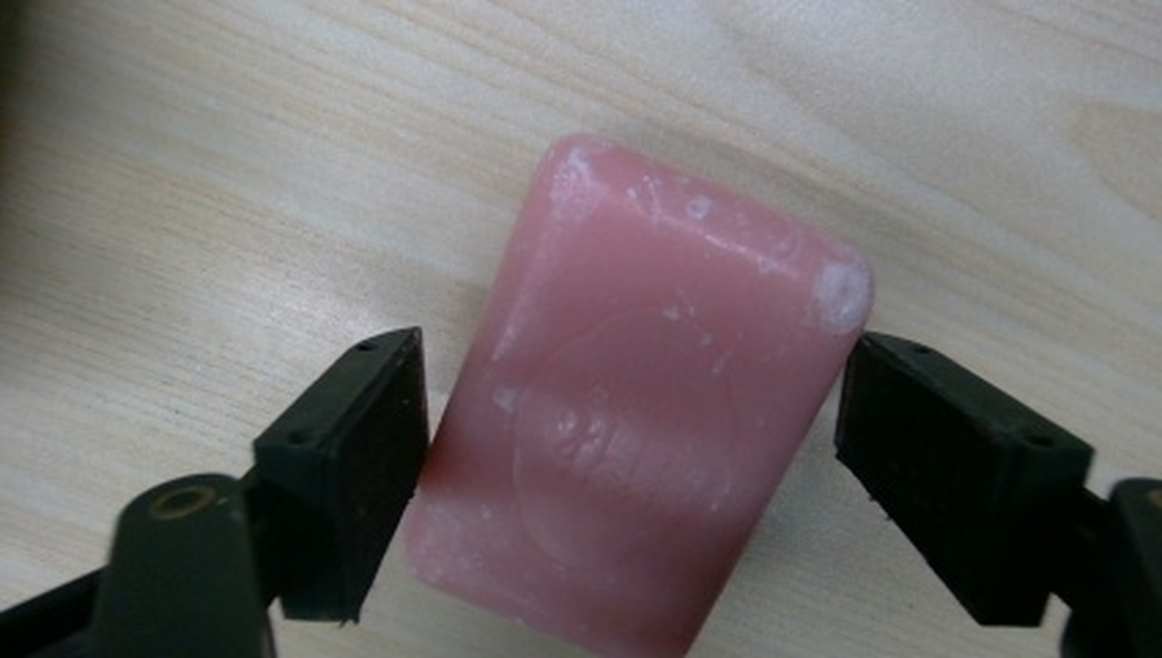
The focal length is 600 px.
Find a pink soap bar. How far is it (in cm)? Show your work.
Location: (681, 305)
Edges: (472, 343), (781, 471)
Apparent span = sqrt((781 - 472)^2 + (471 - 343)^2) = 334 px
Real span ≈ 4.9 cm
Distance = focal length * real span / apparent span = 600 * 4.9 / 334 = 8.8 cm
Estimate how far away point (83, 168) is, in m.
0.113
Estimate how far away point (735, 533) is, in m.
0.090
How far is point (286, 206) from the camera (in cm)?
11.2
